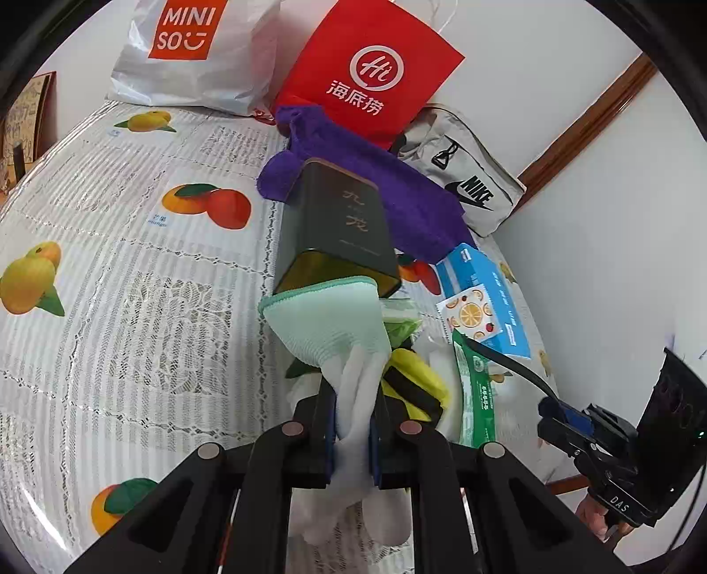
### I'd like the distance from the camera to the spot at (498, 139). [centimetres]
54.9 centimetres

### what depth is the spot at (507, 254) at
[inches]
29.6 inches

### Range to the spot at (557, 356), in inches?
22.8 inches

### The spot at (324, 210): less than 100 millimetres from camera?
no

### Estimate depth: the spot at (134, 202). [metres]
0.160 metres

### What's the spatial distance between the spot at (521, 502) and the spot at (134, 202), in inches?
11.3 inches

